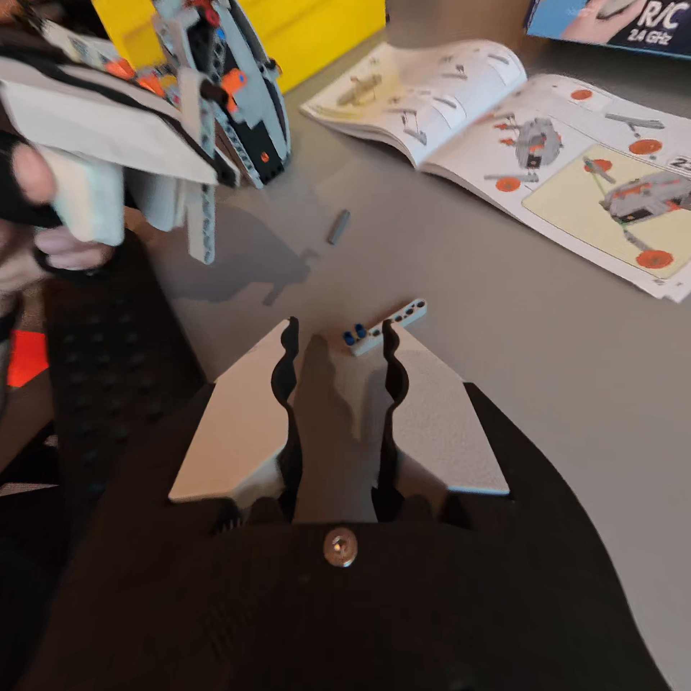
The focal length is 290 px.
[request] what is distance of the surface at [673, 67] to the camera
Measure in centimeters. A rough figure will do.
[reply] About 21 cm
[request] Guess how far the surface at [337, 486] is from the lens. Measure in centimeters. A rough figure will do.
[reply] About 15 cm
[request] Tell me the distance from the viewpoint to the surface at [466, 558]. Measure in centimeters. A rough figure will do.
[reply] About 5 cm
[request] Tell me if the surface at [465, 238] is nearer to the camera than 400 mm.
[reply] Yes
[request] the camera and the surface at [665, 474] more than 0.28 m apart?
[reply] No
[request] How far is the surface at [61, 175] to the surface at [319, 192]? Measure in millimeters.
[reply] About 179 mm
